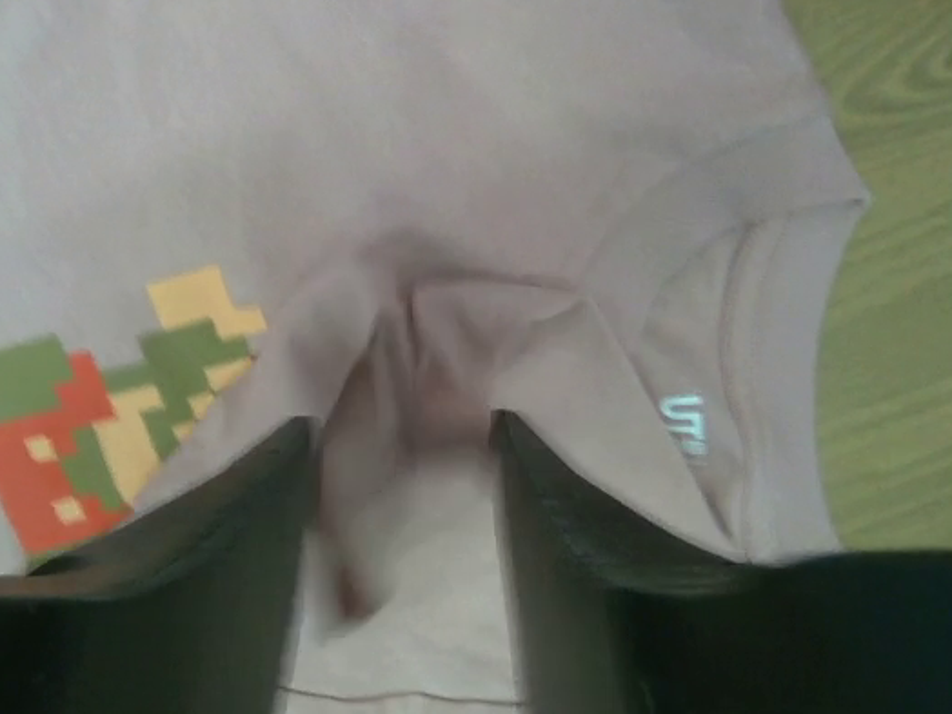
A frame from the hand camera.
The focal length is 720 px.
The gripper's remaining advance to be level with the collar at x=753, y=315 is 5 cm.
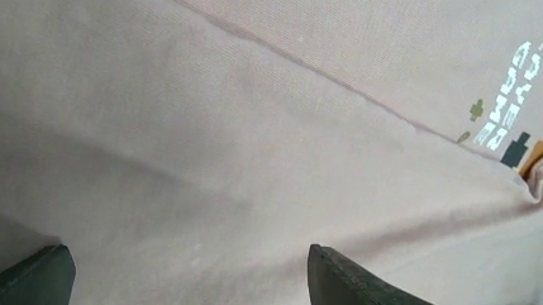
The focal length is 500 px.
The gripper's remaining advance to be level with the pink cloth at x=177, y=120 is 3 cm.
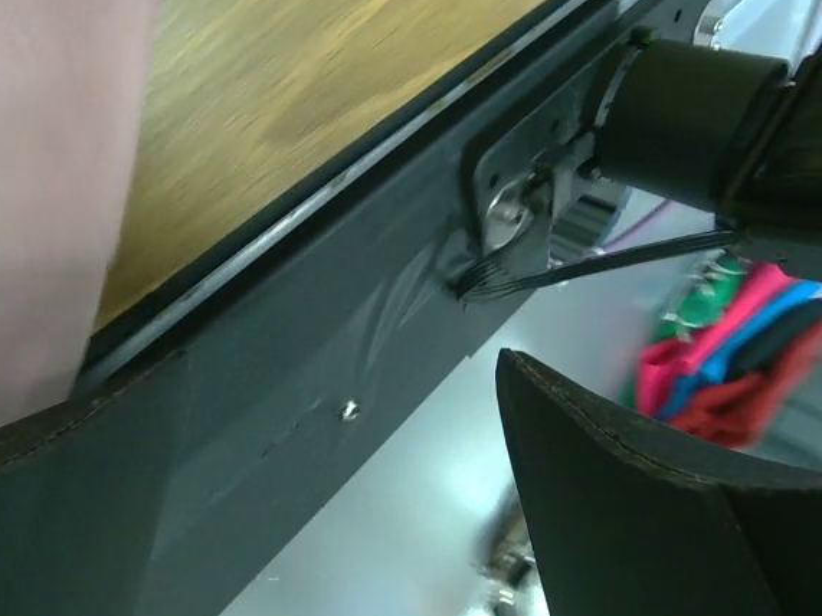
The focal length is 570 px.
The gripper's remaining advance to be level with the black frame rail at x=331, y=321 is 4 cm.
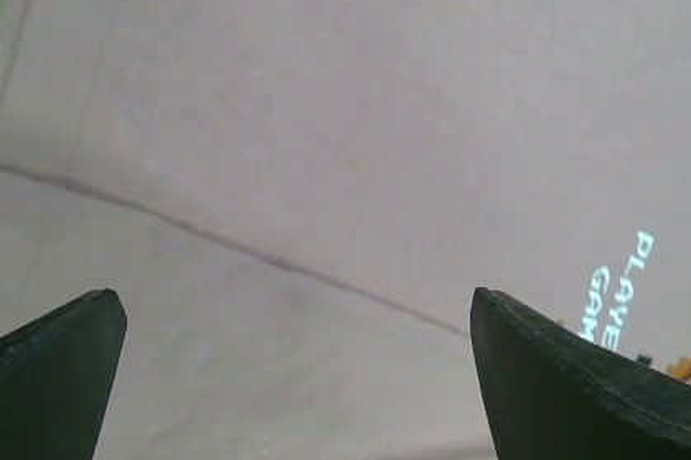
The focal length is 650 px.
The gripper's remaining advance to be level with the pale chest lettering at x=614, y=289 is 11 cm.
